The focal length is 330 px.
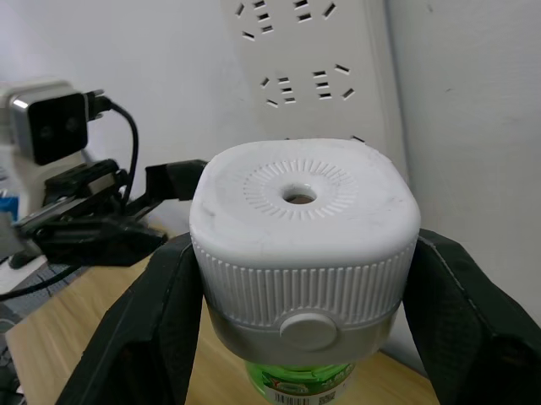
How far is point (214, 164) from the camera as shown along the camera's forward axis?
3.86 inches

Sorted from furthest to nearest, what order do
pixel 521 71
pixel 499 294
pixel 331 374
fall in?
pixel 521 71 → pixel 331 374 → pixel 499 294

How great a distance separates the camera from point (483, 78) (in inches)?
6.08

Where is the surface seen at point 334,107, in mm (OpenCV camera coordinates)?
(34, -52, 182)

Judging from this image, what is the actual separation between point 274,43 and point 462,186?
0.138 metres

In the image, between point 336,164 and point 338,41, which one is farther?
point 338,41

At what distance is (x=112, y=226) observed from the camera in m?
0.153

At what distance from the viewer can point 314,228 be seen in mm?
72

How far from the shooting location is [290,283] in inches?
2.73

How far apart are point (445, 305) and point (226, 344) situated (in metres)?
0.056

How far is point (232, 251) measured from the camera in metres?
0.069

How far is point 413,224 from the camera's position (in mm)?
73

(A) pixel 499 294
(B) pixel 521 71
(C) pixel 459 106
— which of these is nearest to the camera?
(A) pixel 499 294

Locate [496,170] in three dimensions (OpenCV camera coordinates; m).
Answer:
(0.121, -0.017, 0.176)

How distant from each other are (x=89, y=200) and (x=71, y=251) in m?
0.036

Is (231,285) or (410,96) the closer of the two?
(231,285)

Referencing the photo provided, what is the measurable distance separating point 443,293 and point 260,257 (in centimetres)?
4.1

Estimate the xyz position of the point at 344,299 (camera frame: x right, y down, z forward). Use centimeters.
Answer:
(1.6, 2.2, 7.2)

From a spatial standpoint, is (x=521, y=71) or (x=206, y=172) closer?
(x=206, y=172)

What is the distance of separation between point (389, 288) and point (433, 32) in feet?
0.459

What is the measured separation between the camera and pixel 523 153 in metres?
0.162

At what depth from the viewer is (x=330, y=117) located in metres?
0.188

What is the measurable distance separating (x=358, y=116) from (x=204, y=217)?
0.128 metres
